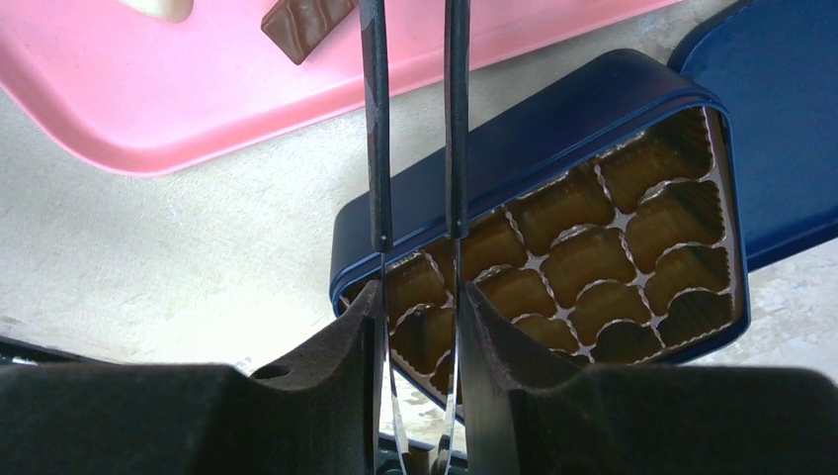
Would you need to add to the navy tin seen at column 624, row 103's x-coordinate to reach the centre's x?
no
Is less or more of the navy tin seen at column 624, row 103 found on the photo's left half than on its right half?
less
